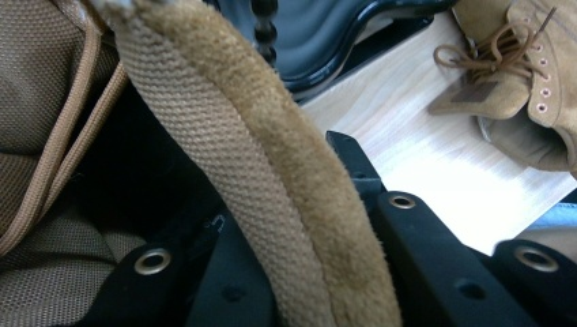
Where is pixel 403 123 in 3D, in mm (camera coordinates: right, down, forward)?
(146, -52, 376)

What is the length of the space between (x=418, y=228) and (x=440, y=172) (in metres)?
0.338

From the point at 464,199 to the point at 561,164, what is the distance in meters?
0.104

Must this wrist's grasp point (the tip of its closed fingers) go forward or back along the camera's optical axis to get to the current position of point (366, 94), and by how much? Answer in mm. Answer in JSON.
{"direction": "forward", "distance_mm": 272}

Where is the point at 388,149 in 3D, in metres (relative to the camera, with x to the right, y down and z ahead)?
(0.125, -0.018, 0.370)

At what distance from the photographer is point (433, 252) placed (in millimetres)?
61

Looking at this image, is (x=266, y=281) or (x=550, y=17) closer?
(x=266, y=281)

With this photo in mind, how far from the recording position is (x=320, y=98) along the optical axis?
37.7 centimetres

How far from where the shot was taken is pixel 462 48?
393mm

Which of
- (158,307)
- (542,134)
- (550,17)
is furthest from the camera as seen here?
(542,134)

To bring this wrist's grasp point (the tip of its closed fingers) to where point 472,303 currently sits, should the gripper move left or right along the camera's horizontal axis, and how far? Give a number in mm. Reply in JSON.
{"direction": "right", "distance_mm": 27}

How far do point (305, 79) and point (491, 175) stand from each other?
0.908 ft

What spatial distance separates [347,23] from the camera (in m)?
0.275

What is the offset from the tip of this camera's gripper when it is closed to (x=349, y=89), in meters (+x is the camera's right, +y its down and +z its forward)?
(0.073, -0.091, 0.272)

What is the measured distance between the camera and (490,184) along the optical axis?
0.368 m

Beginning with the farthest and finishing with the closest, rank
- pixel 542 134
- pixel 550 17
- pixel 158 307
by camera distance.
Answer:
pixel 542 134 → pixel 550 17 → pixel 158 307

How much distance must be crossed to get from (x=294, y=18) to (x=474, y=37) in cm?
24.2

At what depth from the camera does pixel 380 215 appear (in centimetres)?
7.7

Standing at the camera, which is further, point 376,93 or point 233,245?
point 376,93

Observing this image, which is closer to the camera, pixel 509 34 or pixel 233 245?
pixel 233 245

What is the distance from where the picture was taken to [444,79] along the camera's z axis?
387mm

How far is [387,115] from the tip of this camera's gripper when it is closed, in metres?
0.301

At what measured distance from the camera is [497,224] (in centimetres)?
36.1

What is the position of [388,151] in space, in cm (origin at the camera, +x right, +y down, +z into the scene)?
(12.5, -1.5, 36.9)

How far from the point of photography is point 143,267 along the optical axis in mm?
64

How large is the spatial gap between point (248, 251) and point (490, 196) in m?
0.397
